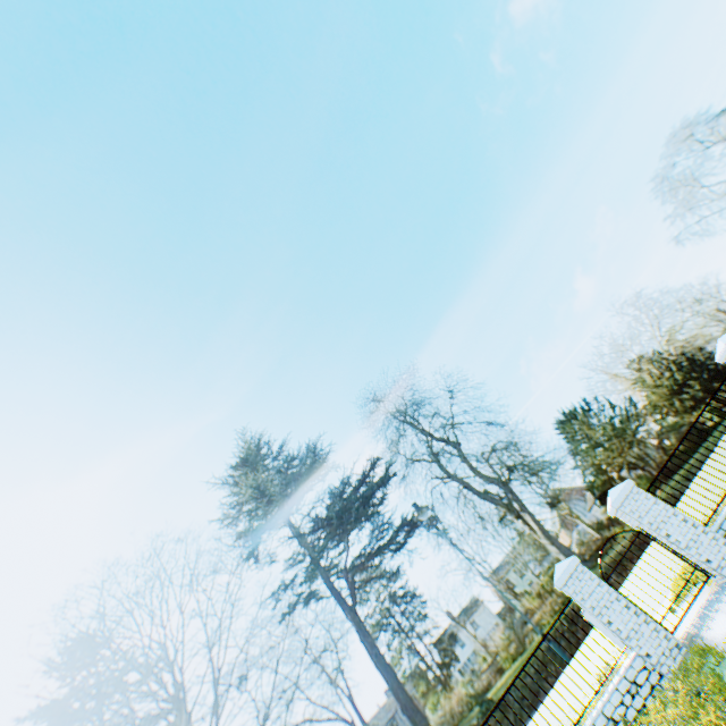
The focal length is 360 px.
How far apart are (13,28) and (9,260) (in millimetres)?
29523

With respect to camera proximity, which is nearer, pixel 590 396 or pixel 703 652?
pixel 703 652

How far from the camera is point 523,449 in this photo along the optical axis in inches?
2437

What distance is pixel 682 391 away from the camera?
52.3m

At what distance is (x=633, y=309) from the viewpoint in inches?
2212

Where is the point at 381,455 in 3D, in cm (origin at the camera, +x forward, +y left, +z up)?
(6756, -348, -1721)

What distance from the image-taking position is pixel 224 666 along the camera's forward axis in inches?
2090

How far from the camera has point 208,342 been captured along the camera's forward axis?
67000mm

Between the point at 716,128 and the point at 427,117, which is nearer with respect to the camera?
the point at 716,128

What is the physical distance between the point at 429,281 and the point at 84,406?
205ft

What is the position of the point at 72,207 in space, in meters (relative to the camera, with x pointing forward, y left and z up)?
(56.19, 45.04, 24.14)

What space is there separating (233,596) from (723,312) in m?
83.0

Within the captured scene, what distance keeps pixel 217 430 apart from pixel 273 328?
21.5m

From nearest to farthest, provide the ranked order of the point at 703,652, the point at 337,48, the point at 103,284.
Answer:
the point at 703,652 < the point at 337,48 < the point at 103,284

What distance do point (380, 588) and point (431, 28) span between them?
87.1 meters

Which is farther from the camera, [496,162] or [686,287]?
[496,162]

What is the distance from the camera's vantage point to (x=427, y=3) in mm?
52562

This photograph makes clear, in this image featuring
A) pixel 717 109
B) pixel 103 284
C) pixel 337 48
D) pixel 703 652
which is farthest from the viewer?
pixel 103 284

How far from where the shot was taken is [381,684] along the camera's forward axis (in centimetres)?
5284

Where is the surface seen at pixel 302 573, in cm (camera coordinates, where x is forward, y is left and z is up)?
(6062, 1014, -3514)

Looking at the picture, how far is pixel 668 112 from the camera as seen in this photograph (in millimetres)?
48906

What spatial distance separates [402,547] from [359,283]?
48.0 m

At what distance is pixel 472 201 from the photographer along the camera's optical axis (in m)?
63.2
